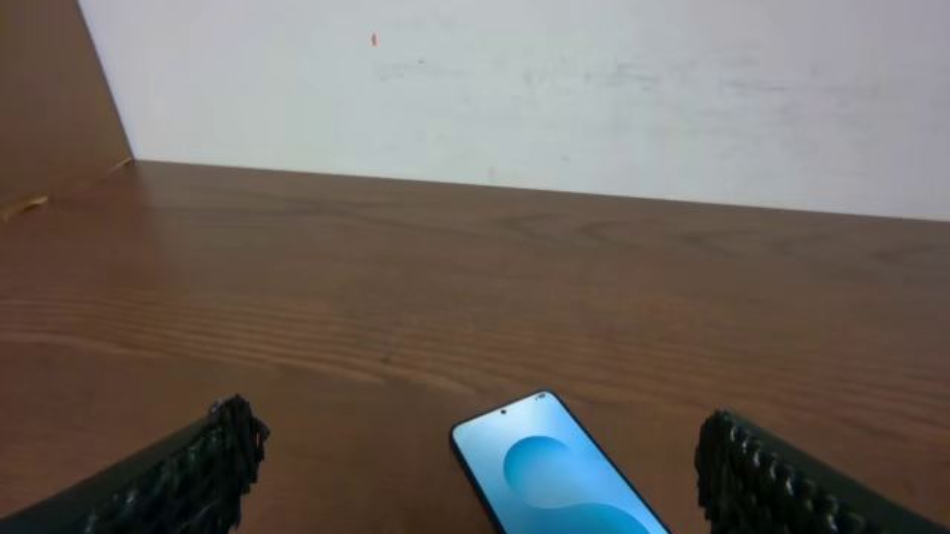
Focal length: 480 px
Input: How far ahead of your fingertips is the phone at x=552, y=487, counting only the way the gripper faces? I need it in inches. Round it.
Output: Approx. 4 inches.
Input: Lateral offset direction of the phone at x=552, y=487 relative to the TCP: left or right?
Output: Pretty sure it's right.
